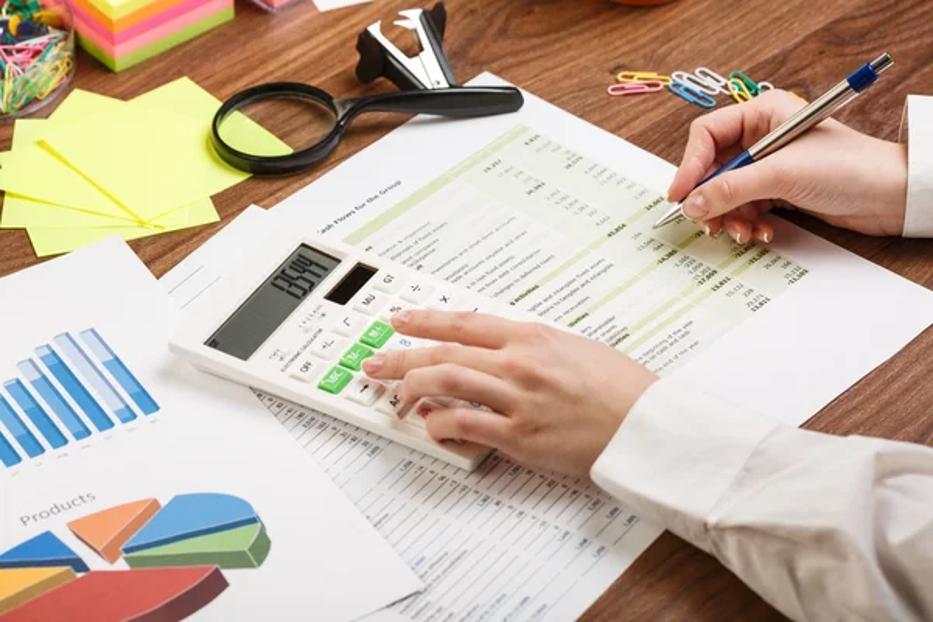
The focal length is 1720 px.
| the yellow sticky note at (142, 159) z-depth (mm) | 875 |
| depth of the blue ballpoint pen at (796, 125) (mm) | 845 |
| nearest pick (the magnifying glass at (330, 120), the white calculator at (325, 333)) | white calculator |
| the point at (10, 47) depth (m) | 0.891 |
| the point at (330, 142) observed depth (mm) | 879 |
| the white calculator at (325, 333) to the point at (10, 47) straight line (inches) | 10.0 |
